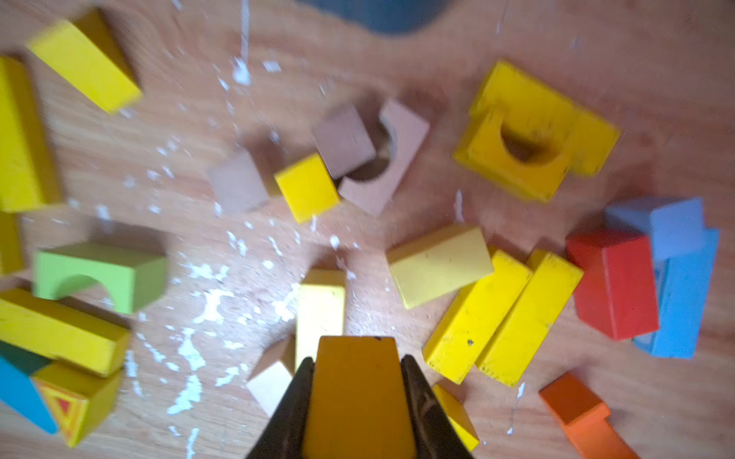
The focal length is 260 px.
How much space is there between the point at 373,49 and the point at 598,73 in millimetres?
154

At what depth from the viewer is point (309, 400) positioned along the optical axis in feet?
0.243

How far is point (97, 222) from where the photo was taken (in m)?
0.190

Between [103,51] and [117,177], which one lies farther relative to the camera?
[117,177]

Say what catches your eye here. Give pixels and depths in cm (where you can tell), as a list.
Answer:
- held yellow block (358,397)
- pale tan wooden block (270,381): 16.9 cm

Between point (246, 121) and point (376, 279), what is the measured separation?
14.0 cm

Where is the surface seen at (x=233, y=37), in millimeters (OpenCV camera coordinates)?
(-86, -119, 175)

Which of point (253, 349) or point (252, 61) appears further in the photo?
point (253, 349)

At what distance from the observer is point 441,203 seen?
18.6cm

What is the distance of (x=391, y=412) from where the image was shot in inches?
2.72

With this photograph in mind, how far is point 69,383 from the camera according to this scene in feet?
0.581

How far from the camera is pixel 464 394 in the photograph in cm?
20.4

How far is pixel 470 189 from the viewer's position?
0.185 m

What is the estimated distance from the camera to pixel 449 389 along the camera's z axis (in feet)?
0.667

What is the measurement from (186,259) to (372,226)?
0.460 feet

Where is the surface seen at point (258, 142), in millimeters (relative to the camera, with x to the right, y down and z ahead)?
(-72, -54, 182)

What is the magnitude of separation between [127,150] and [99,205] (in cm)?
4.4
